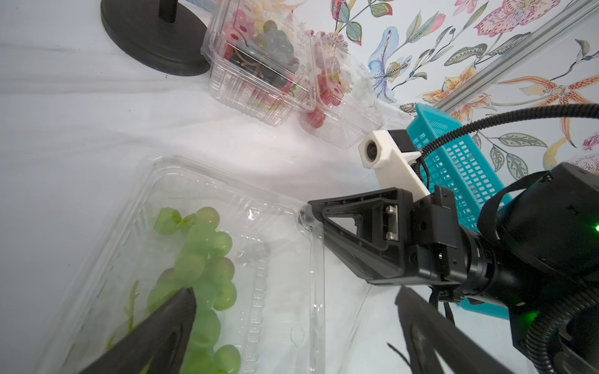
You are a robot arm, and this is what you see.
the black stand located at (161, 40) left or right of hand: left
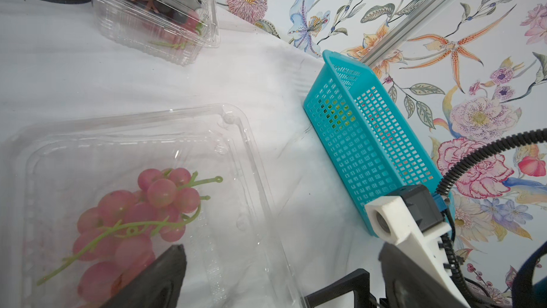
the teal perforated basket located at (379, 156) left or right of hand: right
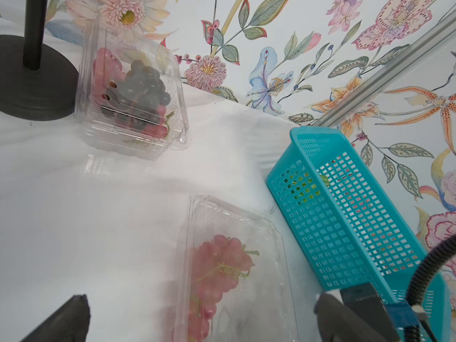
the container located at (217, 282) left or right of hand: right
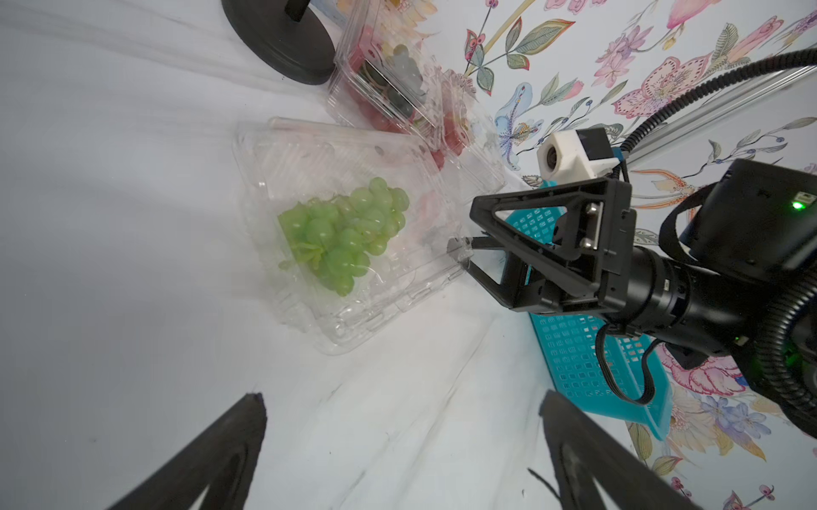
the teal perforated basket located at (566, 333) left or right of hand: right
